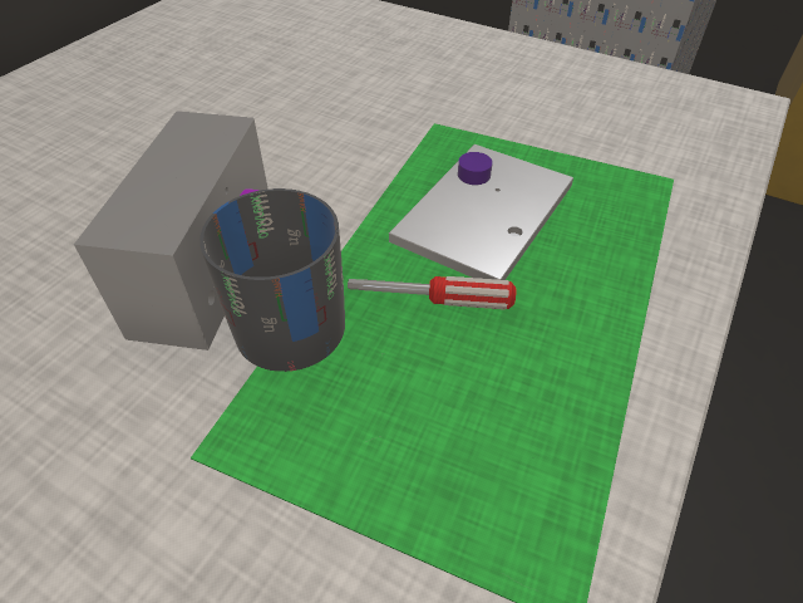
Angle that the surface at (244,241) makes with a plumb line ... 1°
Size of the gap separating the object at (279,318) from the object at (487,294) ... 8 millimeters
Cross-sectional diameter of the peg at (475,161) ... 25 millimeters
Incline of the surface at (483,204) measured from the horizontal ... 0°
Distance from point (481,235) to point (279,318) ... 166 millimeters
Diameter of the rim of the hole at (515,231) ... 10 millimeters
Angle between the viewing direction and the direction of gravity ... 42°
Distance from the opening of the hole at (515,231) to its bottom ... 6 millimeters
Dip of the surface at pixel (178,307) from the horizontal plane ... 90°
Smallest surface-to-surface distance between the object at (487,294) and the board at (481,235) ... 4 millimeters
